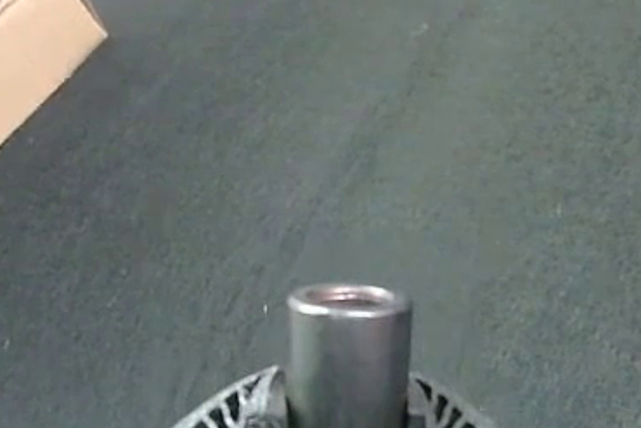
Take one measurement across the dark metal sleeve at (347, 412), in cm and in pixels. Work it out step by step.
Physical size ~ 1.8 cm
Edge pixels: (290, 411), (405, 414)
Size in pixels = sqrt((405 - 290)**2 + (414 - 411)**2) = 115 px
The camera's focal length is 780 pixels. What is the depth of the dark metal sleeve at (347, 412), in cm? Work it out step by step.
Distance from the camera = focal length * physical size / size in pixels = 780 * 1.8 / 115 = 12.2 cm
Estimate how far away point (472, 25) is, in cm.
30.1
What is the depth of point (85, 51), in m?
0.400
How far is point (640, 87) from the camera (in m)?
0.251
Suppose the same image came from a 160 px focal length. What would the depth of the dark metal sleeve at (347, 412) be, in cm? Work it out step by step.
Distance from the camera = focal length * physical size / size in pixels = 160 * 1.8 / 115 = 2.5 cm
